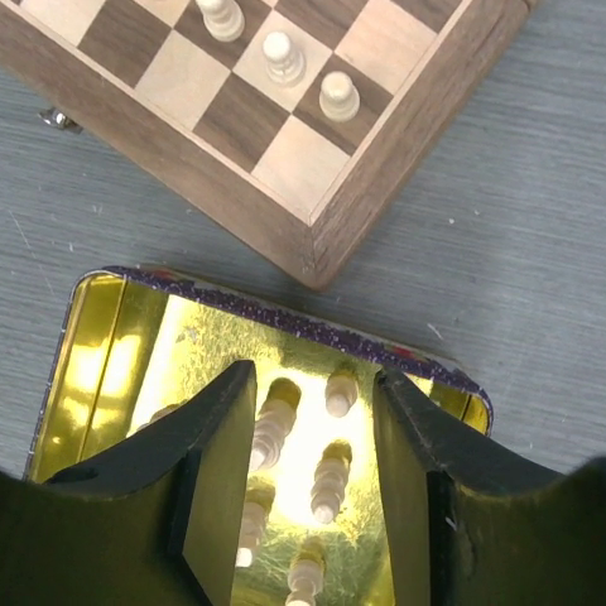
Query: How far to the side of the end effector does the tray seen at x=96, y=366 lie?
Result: left by 10.2 centimetres
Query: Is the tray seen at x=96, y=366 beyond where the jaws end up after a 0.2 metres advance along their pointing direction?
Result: no
